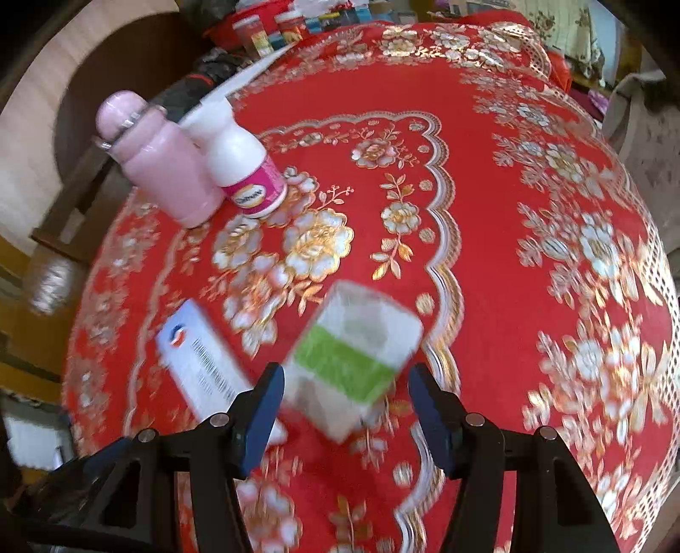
The depth of the spot at (143,155) is 144 millimeters.
The distance from the camera to the spot at (535,323) is 125 millimeters.
From the viewpoint of this photo, the spot at (390,461) is 120 millimeters away.
The estimated depth of the spot at (300,91) from the camera is 309 millimeters.
The distance between the lens and the spot at (301,414) is 141 millimeters.
Along the camera's viewing axis, the spot at (394,363) is 137 millimeters out.
In this image, the depth of the spot at (464,252) is roughly 152 millimeters.
The Euclidean distance from the spot at (301,414) to the spot at (394,363) measures 61 millimeters.
